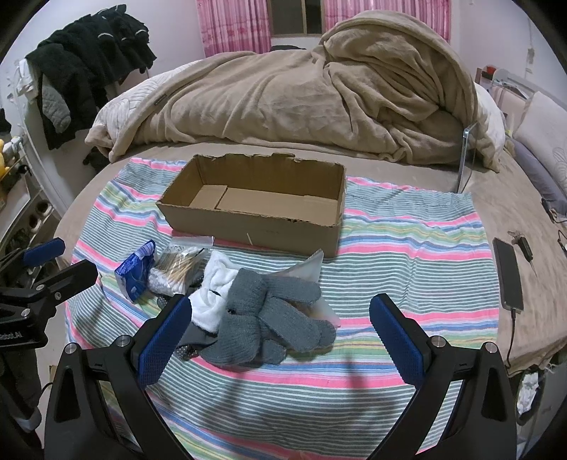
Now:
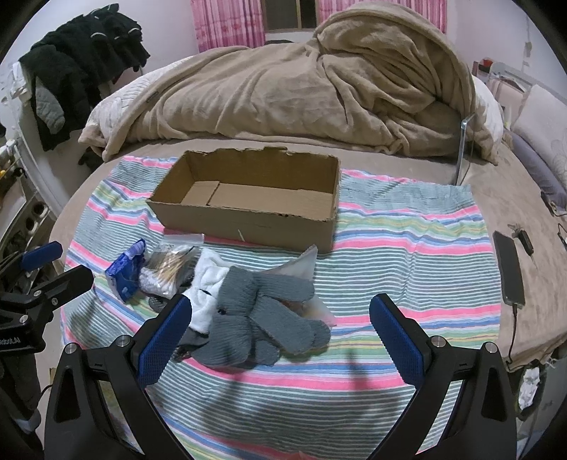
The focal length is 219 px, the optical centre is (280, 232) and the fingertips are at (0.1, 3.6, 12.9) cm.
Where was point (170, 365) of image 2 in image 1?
[178, 364]
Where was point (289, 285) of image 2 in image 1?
[296, 286]
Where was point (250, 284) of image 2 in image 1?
[259, 286]
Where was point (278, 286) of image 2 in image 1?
[286, 288]
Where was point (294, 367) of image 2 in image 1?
[300, 366]
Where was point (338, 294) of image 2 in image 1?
[342, 297]
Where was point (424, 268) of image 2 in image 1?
[424, 273]
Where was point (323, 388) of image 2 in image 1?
[328, 386]
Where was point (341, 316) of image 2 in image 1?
[346, 318]
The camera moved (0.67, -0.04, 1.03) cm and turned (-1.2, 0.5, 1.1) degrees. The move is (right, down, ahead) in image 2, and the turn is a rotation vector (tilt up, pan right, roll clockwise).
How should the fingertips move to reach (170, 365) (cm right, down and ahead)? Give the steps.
In image 1: (178, 364)
Lens distortion: too large to triangulate
Estimated depth ≈ 17.5 cm
Right of the camera ≈ -11.4 cm
Down from the camera ≈ 13.9 cm
From the fingertips = (right, down, depth) − fingertips = (-11.4, 13.9, 17.5) − (0.1, 3.6, 12.9) = (-11.5, 10.3, 4.6) cm
Between the fingers? no
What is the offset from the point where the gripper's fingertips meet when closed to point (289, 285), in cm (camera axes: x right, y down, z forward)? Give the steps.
In image 1: (296, 286)
Lens distortion: small
With the camera's turn undone = (296, 286) rotated by (1.2, -0.5, -1.1) degrees = (295, 281)
Shift in x = 295 − 289 = 6 px, too small to triangulate
Estimated depth ≈ 19.2 cm
Right of the camera = (x − centre x) × depth ÷ focal length = (289 − 280) × 19.2 ÷ 219 = 0.8 cm
Down from the camera = (y − centre y) × depth ÷ focal length = (285 − 232) × 19.2 ÷ 219 = 4.6 cm
From the fingertips = (right, down, depth) − fingertips = (0.8, 4.6, 19.2) − (0.1, 3.6, 12.9) = (0.7, 1.0, 6.3) cm
Between the fingers? no
